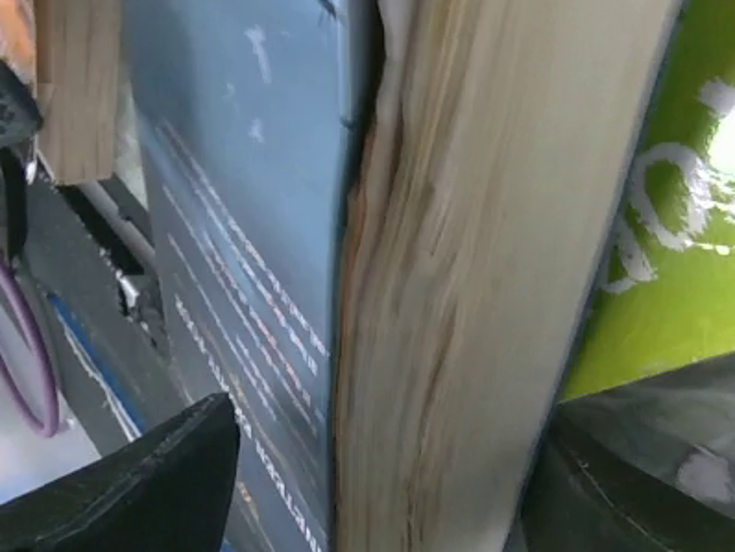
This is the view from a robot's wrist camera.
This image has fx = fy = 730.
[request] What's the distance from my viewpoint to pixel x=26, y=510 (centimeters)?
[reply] 8.6 cm.
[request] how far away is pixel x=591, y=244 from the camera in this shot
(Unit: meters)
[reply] 0.094 m.
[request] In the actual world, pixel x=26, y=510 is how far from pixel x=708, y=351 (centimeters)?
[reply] 8.5 cm.
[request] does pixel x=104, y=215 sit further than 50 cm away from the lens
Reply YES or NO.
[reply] NO.
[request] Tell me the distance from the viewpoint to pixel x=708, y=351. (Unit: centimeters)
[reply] 8.8 cm.
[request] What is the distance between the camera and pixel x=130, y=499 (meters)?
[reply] 0.093 m.
